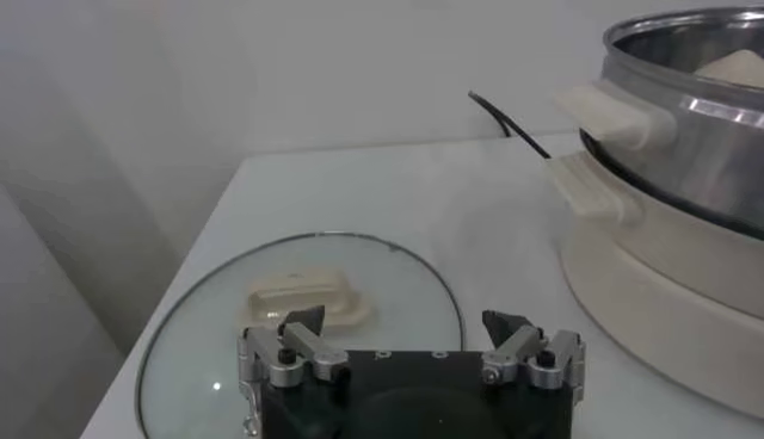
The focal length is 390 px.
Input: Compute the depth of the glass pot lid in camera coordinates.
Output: 32.3 cm
